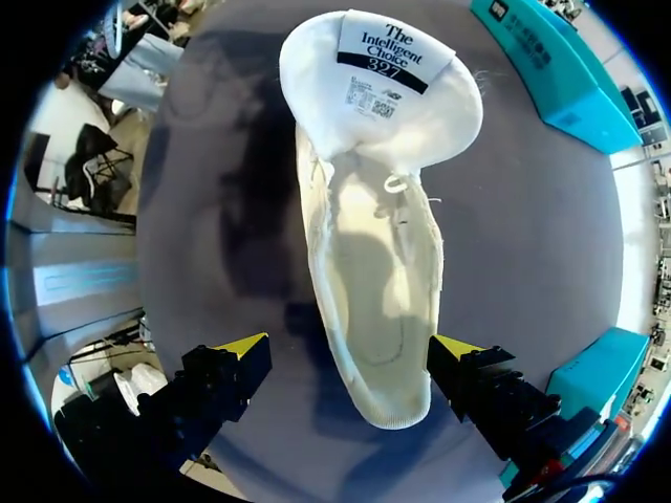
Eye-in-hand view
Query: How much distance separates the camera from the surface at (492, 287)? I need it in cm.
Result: The depth is 20.9 cm.
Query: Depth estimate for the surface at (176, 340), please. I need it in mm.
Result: Approximately 222 mm.
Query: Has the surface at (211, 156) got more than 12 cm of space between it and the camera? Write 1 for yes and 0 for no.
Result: 1
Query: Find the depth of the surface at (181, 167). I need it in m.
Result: Somewhere near 0.211 m.
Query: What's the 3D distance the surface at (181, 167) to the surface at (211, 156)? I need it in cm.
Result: Approximately 5.3 cm.
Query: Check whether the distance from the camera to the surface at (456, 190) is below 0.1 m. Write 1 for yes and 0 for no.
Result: 0
